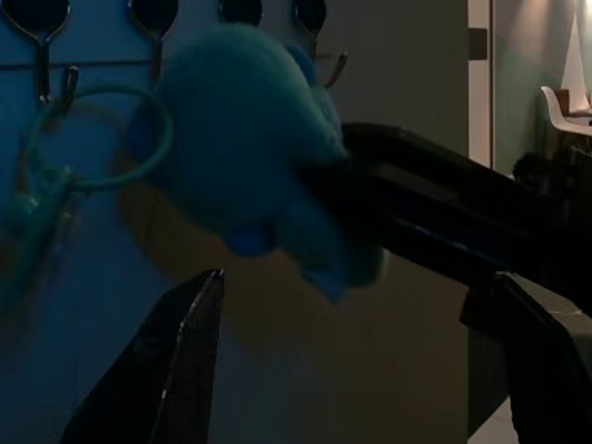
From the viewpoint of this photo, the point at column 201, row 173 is 0.184 metres away.
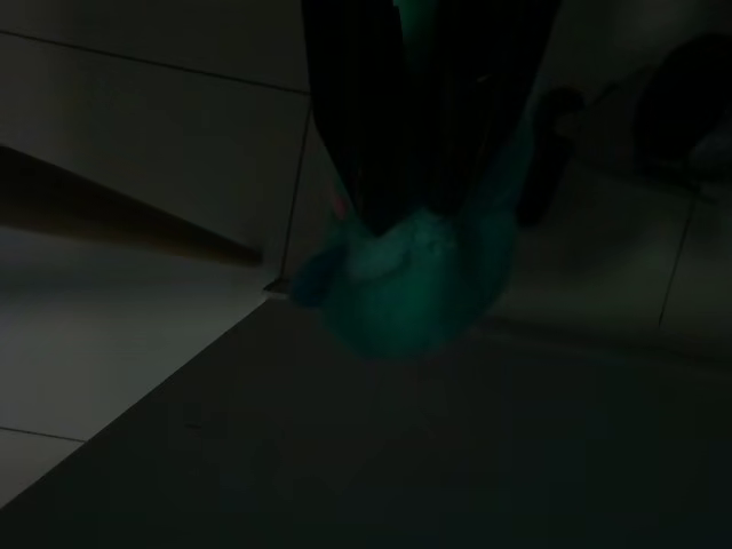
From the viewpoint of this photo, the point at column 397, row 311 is 0.122 metres away.
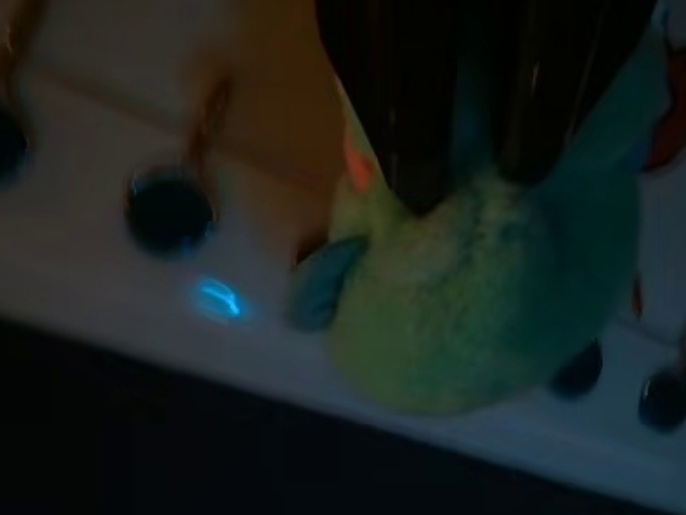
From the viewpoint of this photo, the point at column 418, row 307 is 0.104 metres away.
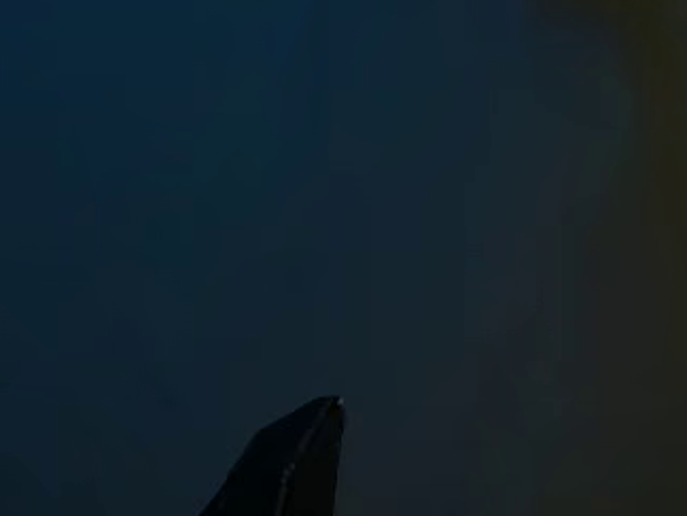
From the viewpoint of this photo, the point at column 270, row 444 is 0.093 metres away.
